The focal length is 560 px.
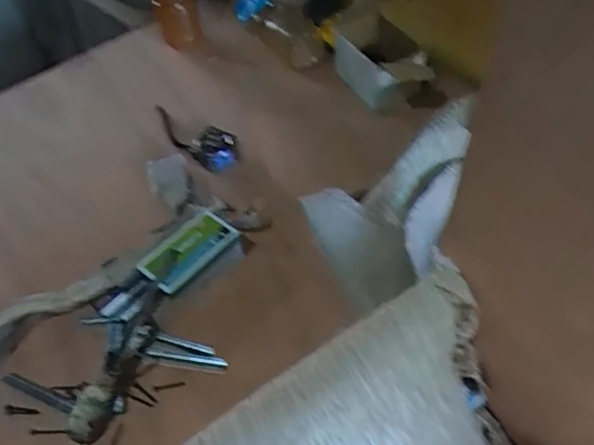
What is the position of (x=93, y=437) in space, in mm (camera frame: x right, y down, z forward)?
(-219, 232, 605)

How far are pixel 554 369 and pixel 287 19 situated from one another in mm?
833

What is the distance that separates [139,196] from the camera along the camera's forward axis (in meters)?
0.855

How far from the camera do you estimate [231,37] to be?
107.1 cm

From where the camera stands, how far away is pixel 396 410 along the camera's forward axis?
1.417 ft

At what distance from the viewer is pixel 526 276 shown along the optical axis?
1.311 ft

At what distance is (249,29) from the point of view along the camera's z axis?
1.032 meters

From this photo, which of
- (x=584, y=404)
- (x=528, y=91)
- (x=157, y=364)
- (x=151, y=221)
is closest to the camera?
(x=528, y=91)

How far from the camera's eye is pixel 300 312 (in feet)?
2.297

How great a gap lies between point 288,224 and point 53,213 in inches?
16.25

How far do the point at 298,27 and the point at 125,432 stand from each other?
0.779 metres

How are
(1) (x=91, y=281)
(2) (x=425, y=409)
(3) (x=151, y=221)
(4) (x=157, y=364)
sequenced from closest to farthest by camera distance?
1. (2) (x=425, y=409)
2. (4) (x=157, y=364)
3. (1) (x=91, y=281)
4. (3) (x=151, y=221)

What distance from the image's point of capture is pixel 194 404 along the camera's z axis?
645mm

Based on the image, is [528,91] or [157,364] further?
[157,364]

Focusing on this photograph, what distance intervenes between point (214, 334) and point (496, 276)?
376 millimetres

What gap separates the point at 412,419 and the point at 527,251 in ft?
0.525

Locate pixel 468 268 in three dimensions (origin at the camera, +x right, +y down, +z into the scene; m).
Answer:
(0.136, 0.037, 0.445)

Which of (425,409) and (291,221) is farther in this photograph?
(291,221)

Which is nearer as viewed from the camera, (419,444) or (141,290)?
(419,444)

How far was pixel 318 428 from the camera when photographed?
1.333ft

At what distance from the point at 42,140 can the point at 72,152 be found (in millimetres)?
64

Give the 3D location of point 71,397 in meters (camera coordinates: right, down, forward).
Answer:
(-0.262, 0.203, 0.652)

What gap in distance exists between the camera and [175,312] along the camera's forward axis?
67.8 cm
